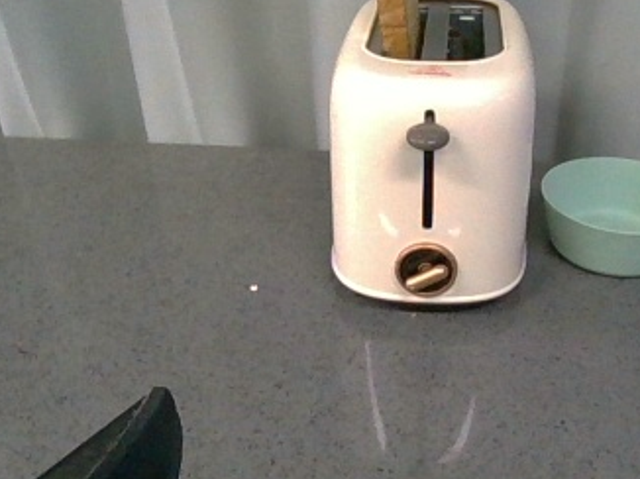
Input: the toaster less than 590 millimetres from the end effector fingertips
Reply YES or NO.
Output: YES.
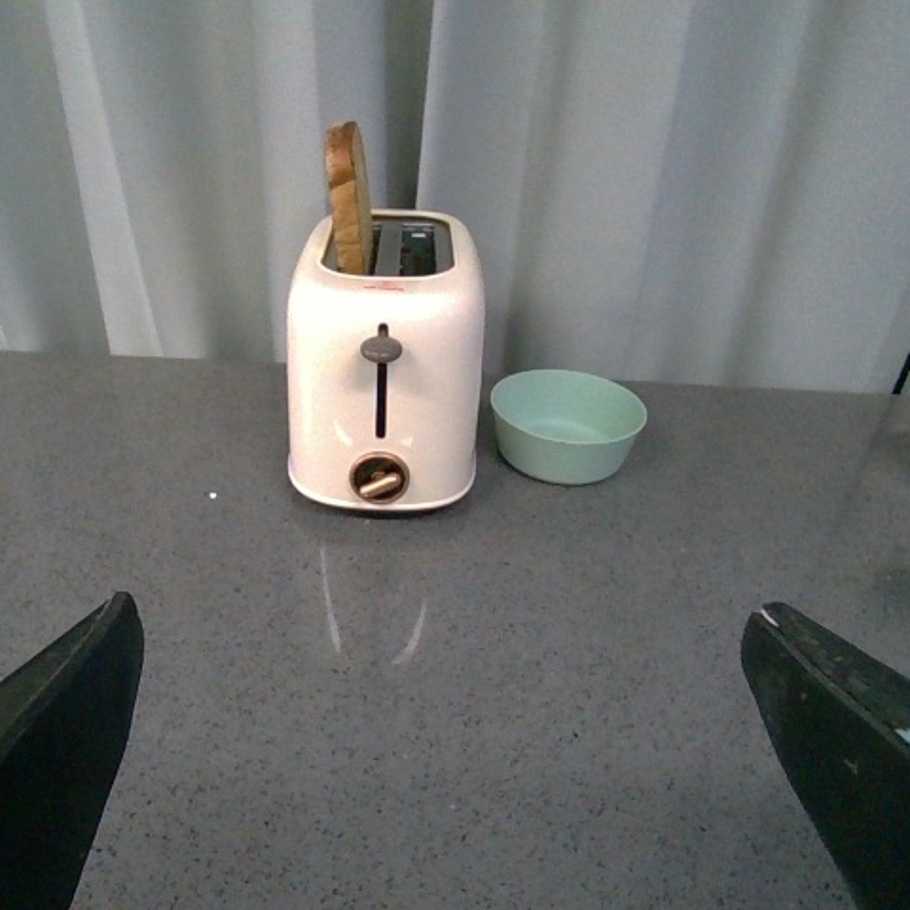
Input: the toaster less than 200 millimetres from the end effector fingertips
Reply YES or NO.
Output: NO.
